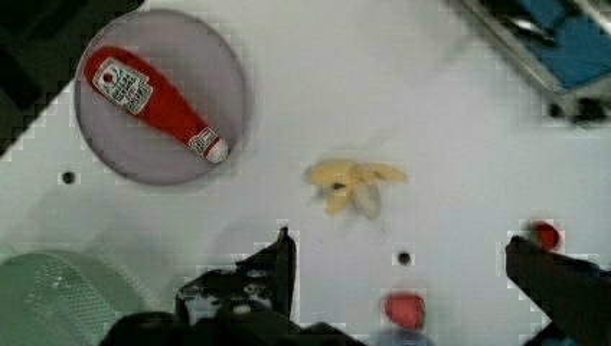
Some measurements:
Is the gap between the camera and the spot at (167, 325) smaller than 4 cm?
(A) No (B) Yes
A
